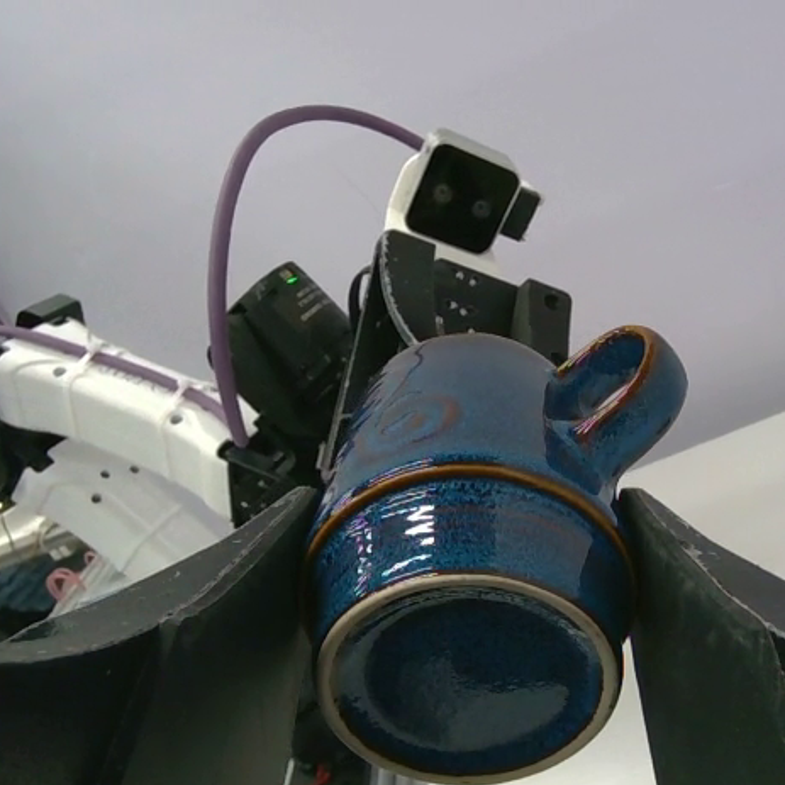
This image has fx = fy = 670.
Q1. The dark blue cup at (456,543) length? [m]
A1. That's around 0.091 m.

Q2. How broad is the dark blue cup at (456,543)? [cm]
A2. I'd put it at 5.7 cm.

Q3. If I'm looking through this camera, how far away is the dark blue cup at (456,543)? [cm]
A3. Roughly 10.2 cm from the viewpoint.

